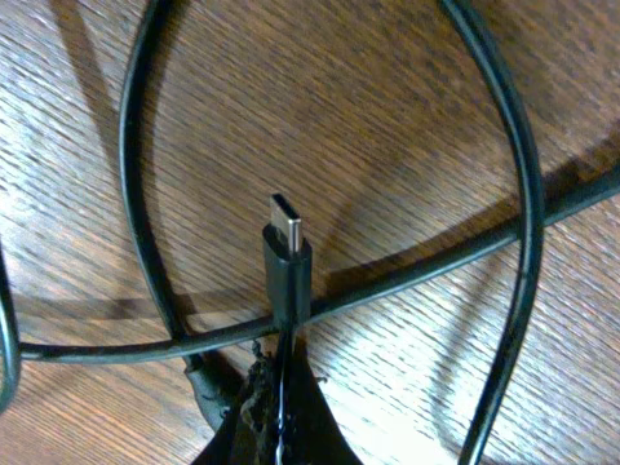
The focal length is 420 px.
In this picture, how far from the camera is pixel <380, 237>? 8.3 centimetres from the camera.
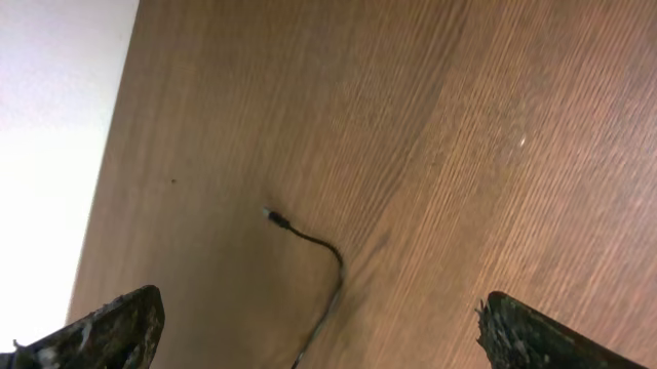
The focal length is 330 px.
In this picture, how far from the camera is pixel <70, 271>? 48.3 centimetres from the camera.
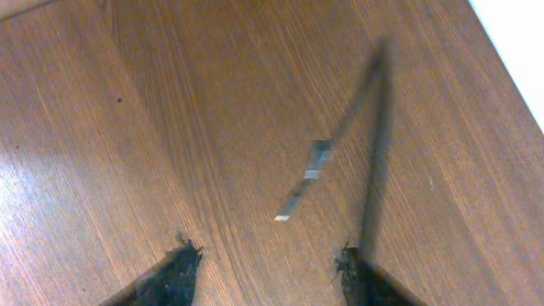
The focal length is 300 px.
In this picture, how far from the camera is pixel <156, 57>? 34.4 centimetres from the camera.
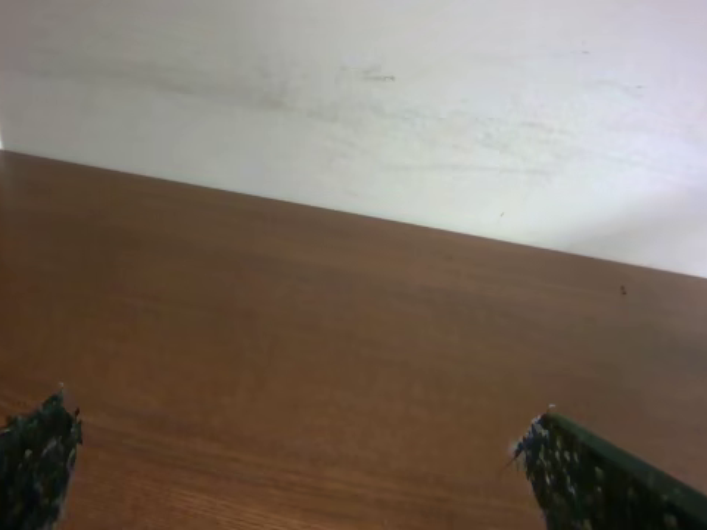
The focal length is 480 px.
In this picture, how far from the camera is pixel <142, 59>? 56.8 centimetres from the camera.
